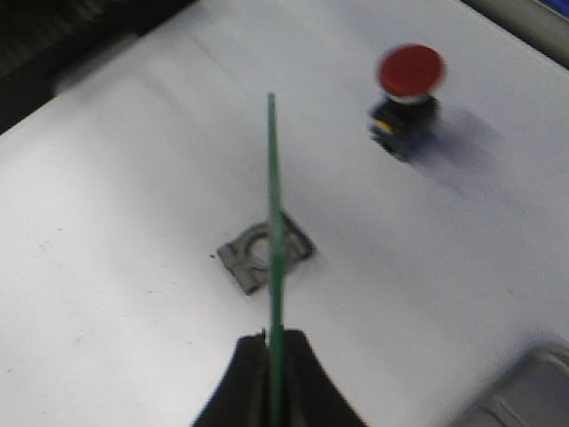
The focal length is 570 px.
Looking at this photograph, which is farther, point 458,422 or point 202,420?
point 458,422

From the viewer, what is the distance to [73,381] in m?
0.366

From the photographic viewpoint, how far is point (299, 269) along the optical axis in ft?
1.239

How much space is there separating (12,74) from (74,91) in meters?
0.048

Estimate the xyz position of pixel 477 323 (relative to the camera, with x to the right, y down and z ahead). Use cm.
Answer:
(11.4, 6.5, 34.7)

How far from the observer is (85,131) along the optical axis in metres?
0.456

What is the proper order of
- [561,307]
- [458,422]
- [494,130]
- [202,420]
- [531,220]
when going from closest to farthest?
[202,420], [458,422], [561,307], [531,220], [494,130]

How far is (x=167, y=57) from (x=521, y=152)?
283mm

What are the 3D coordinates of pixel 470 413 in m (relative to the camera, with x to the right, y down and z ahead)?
(0.103, 0.111, 0.324)

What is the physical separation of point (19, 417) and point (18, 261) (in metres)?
0.110

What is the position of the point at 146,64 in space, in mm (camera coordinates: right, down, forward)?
(-115, -123, 478)

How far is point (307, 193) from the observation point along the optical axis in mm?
402

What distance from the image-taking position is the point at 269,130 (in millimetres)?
415

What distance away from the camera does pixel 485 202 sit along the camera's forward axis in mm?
380

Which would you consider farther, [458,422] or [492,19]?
[492,19]

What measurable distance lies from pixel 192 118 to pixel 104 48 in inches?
4.30

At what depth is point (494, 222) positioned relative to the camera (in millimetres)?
373

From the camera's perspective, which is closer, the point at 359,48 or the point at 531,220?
the point at 531,220

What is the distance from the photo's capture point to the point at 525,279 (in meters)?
0.355

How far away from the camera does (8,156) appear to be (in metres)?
0.456

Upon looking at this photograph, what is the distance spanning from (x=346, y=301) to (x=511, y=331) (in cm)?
9.6

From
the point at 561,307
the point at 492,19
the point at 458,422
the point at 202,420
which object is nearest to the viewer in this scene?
the point at 202,420

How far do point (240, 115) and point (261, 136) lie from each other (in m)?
0.027
